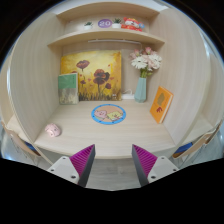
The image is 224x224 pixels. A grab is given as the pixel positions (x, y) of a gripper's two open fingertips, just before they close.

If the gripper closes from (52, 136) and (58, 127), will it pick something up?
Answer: Yes

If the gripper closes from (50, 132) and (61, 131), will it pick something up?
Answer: No

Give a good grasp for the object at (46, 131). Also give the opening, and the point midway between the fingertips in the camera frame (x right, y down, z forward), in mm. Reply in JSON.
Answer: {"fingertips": [[48, 136], [58, 126]], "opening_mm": 87, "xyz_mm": [-316, 106, 384]}

